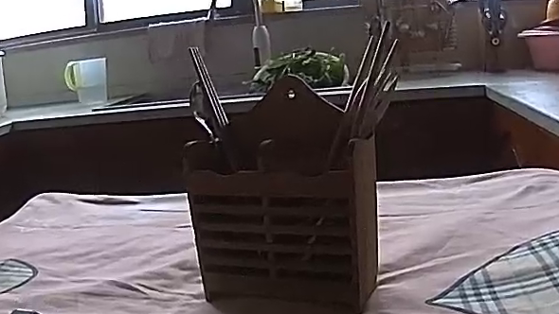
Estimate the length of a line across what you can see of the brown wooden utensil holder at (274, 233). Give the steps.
True size ≈ 18.7 cm
Edge pixels: (280, 79), (280, 298)
Size in pixels = 298 - 79 = 219 px
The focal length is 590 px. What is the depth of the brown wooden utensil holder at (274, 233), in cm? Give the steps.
Depth = focal length × true size / size in pixels = 590 × 18.7 / 219 = 50.4 cm
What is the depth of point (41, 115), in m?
1.75
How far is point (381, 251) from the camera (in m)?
0.56
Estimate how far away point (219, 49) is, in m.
2.10
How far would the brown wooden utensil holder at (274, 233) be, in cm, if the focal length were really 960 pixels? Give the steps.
Depth = focal length × true size / size in pixels = 960 × 18.7 / 219 = 82.0 cm
